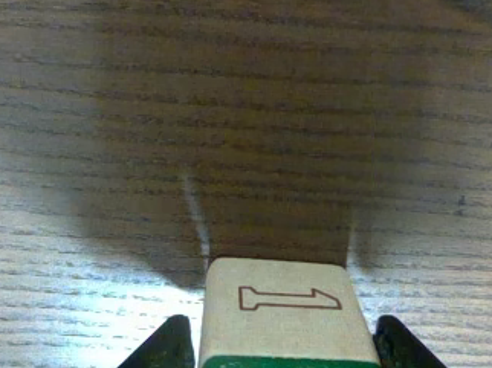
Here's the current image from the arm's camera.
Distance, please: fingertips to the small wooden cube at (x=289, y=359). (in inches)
0.8 inches.

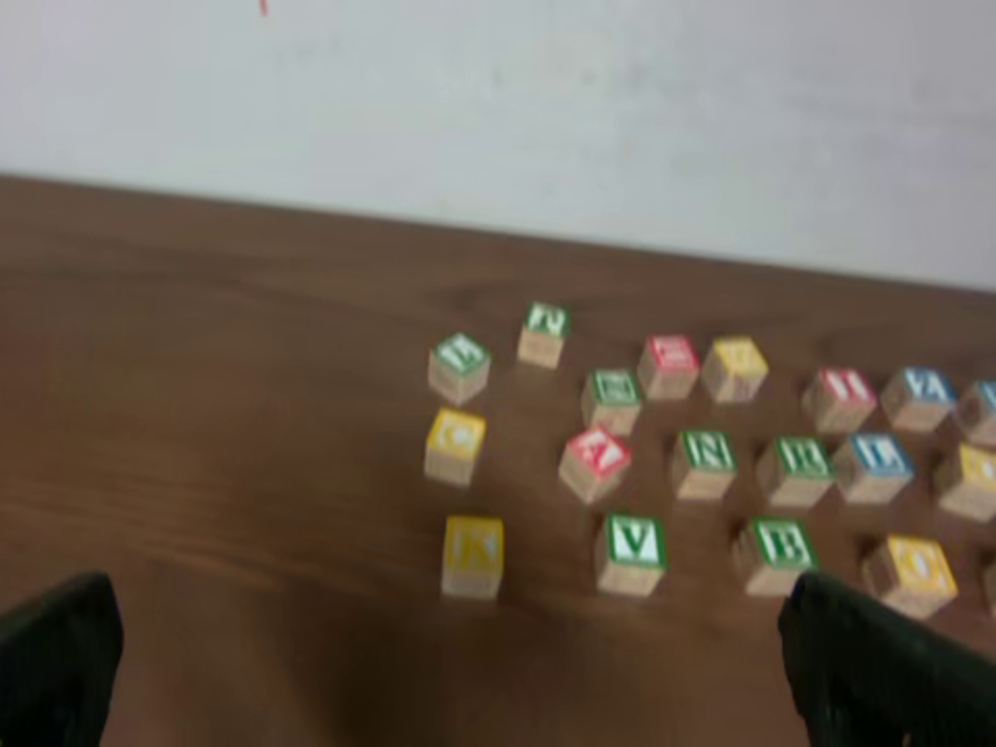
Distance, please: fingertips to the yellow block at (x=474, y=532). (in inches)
10.5 inches.

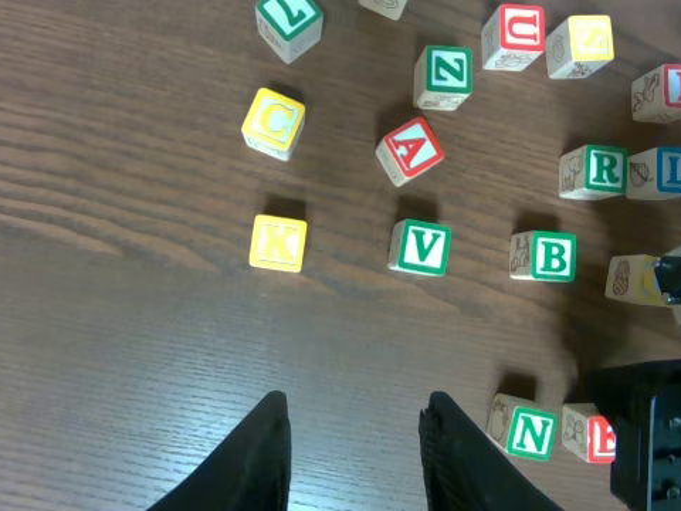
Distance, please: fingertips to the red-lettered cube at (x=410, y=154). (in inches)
8.2 inches.

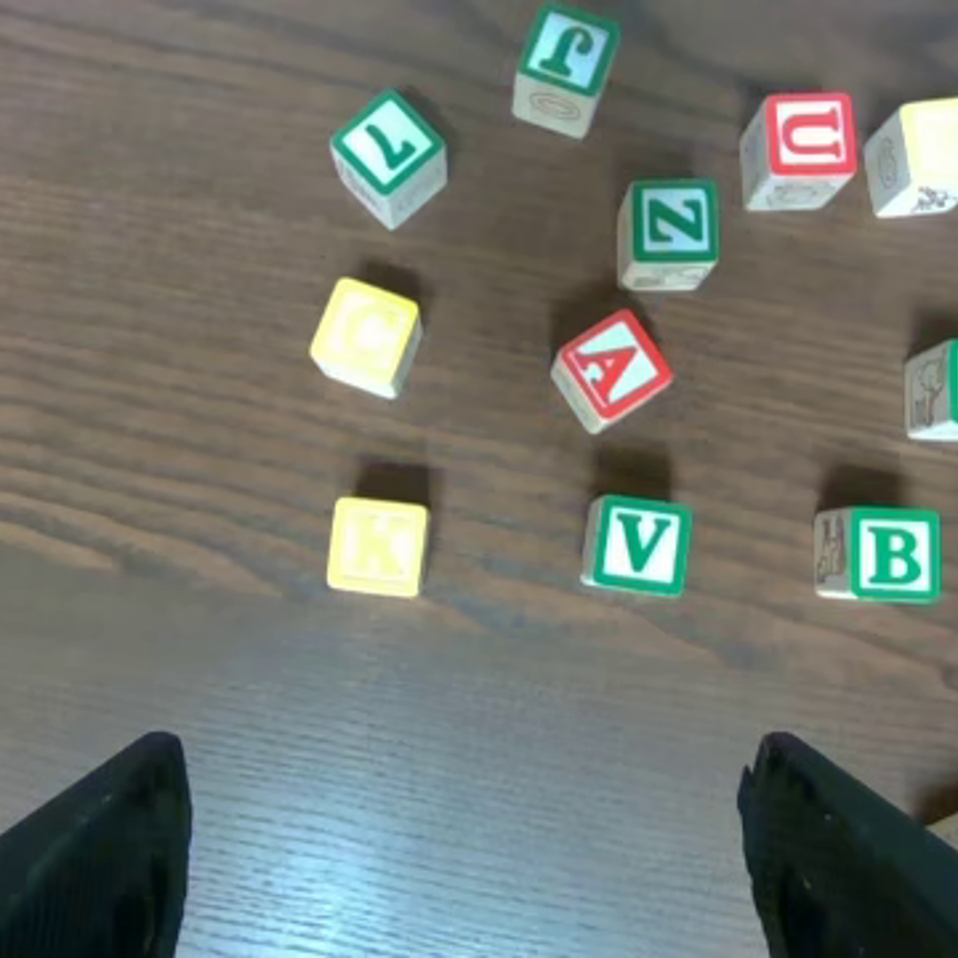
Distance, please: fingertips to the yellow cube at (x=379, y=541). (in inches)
7.5 inches.

